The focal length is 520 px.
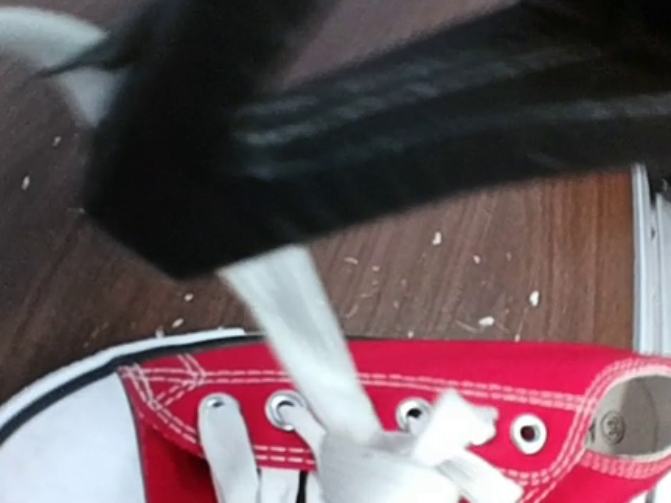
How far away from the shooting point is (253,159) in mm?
45

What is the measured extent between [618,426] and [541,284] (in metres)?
0.104

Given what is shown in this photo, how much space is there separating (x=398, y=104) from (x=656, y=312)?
0.275 meters

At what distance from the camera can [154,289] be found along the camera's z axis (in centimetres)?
16.9

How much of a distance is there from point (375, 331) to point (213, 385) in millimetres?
81

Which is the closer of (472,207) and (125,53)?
(125,53)

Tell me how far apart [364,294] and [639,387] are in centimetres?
10.4

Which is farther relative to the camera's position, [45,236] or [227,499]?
[45,236]

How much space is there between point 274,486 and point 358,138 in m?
0.089

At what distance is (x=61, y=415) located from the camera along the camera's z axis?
104 mm

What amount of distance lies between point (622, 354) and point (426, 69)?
13.7 cm

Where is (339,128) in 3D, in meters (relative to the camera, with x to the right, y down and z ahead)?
(0.000, -0.011, 0.047)

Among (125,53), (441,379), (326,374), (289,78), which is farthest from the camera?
(289,78)

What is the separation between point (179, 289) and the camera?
0.565 ft

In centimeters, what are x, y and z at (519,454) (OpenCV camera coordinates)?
(4.6, 5.1, 12.0)

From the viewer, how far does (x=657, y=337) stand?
245 millimetres

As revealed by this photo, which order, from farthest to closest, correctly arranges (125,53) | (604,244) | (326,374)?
1. (604,244)
2. (326,374)
3. (125,53)

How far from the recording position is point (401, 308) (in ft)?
0.649

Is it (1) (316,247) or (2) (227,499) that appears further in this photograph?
(1) (316,247)

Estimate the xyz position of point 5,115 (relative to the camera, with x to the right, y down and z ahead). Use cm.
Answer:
(-13.4, -5.6, 17.9)

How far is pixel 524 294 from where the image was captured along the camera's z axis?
0.732 feet

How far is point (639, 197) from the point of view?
0.991 ft

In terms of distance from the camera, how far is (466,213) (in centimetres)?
23.5
